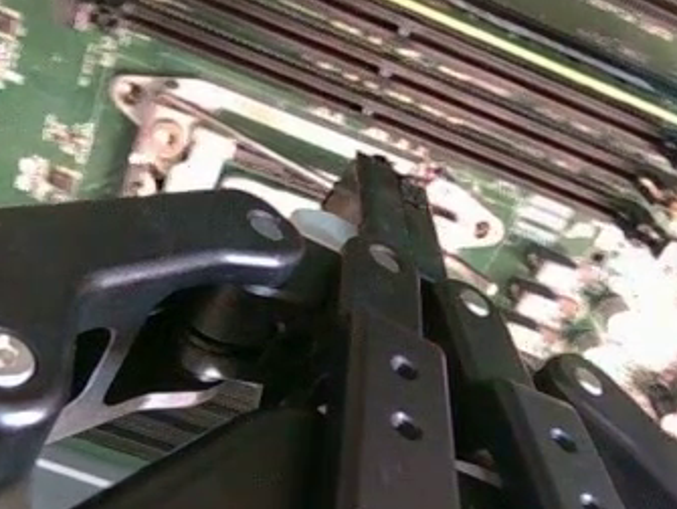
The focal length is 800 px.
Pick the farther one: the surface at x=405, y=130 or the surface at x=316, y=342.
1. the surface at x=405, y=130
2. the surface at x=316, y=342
1
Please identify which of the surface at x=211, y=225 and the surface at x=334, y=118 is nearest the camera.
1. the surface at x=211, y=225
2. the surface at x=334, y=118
1
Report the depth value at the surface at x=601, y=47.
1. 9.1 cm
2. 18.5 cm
2
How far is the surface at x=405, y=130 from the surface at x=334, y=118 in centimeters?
1.7 cm
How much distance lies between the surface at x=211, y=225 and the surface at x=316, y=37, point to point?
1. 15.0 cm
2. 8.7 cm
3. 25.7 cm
2
